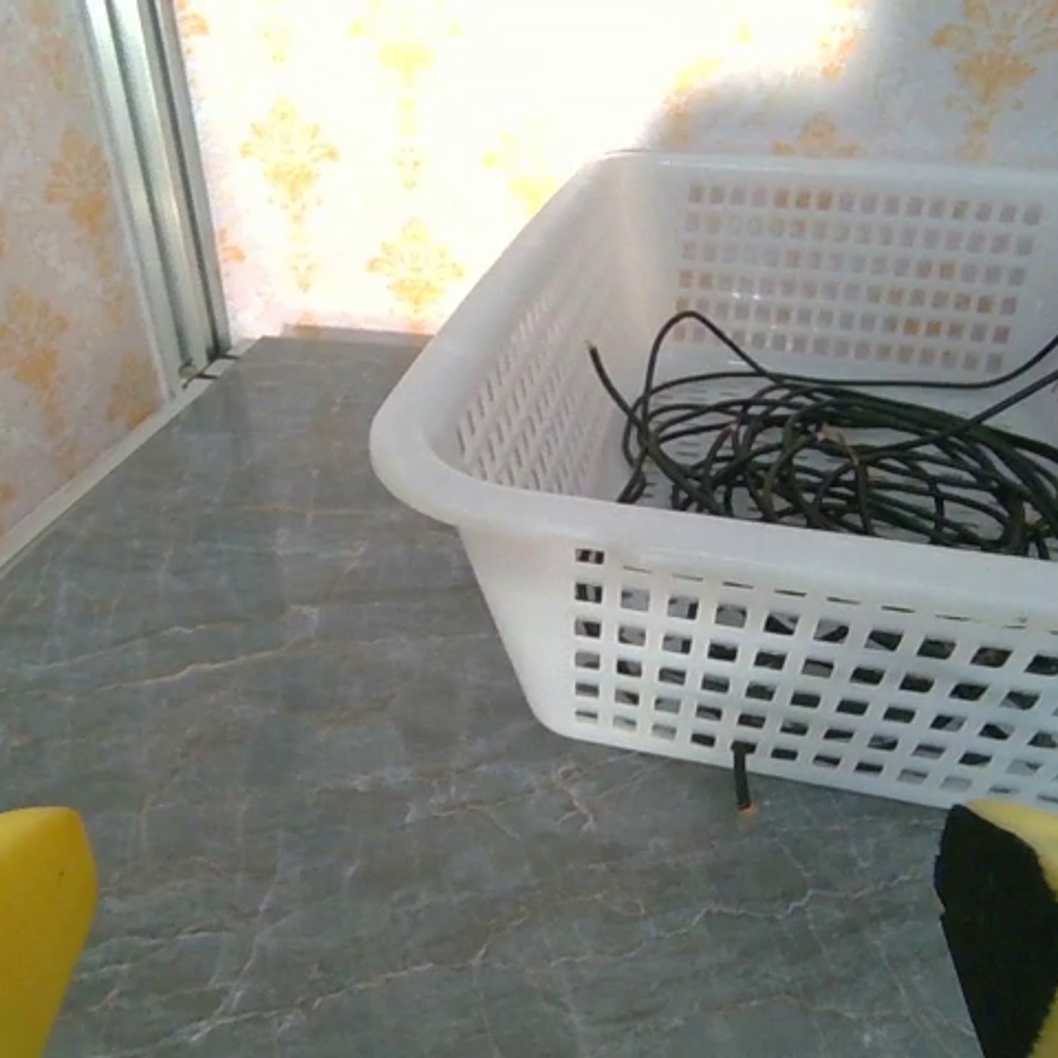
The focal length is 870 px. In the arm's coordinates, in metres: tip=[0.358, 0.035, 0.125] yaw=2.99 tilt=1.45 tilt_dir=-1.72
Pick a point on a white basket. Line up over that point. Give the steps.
White basket: pixel (924, 673)
Going straight down, the gripper lands: below the image
Error right in the image ~ 0.090 m
Error up in the image ~ 0.080 m
Image right, in the arm's axes = (cos(yaw), sin(yaw)) = (cos(2.99), sin(2.99)) = (-0.989, 0.151)
Image up, in the arm's axes = (-sin(yaw), cos(yaw)) = (-0.151, -0.989)
Move = error right * image right + error up * image up = 0.090 * (-0.989, 0.151) + 0.080 * (-0.151, -0.989) = (-0.101, -0.066) m
Goal = tip + move = (0.358, 0.035) + (-0.101, -0.066) = (0.257, -0.031) m
Length of the move = sqrt((-0.101)**2 + (-0.066)**2) = 0.121 m
Lined up before the move (within 0.02 m)? 0.121 >= 0.02, so no
